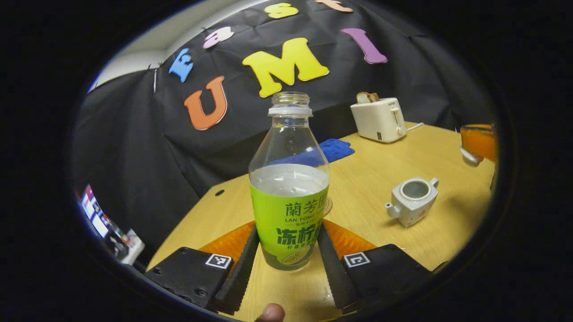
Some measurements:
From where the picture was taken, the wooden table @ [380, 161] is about 340 mm away.
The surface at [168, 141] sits 627 mm from the camera.
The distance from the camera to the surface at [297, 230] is 94 mm.
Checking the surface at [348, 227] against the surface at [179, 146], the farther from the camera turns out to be the surface at [179, 146].
